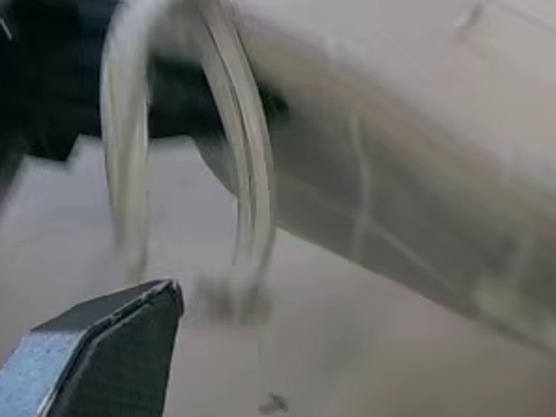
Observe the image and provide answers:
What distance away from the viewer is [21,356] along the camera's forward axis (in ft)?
0.248

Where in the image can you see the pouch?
[528, 236]

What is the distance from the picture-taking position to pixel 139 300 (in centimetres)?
9.2

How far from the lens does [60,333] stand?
0.079 metres

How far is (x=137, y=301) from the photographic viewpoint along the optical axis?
0.091m

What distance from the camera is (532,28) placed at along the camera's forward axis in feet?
1.187

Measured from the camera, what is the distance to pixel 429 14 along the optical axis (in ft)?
1.248
